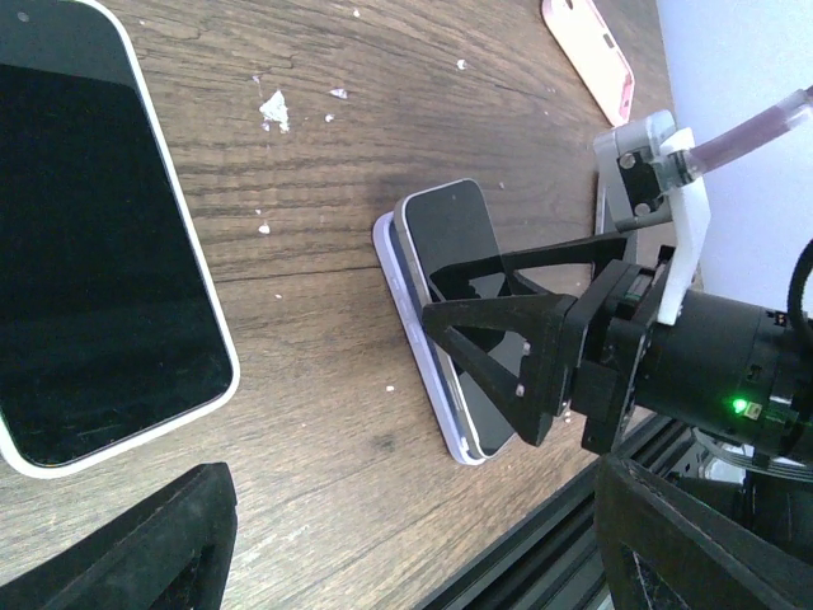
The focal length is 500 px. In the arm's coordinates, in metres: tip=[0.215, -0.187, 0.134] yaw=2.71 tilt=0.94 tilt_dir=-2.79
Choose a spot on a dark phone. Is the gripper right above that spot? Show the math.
Dark phone: pixel (114, 348)
Where the gripper would land: (179, 446)
Offset right in the image: about -0.028 m
Offset up in the image: about 0.034 m
Image right, in the arm's axes = (cos(yaw), sin(yaw)) = (cos(2.71), sin(2.71)) = (-0.908, 0.418)
Image up, in the arm's axes = (-sin(yaw), cos(yaw)) = (-0.418, -0.908)
Move = offset right * image right + offset up * image up = -0.028 * (-0.908, 0.418) + 0.034 * (-0.418, -0.908) = (0.011, -0.043) m
Goal = tip + move = (0.215, -0.187) + (0.011, -0.043) = (0.226, -0.230) m
Distance to move = sqrt(0.011^2 + (-0.043)^2) = 0.044 m
Lined up (within 0.02 m)? 0.044 >= 0.02, so no
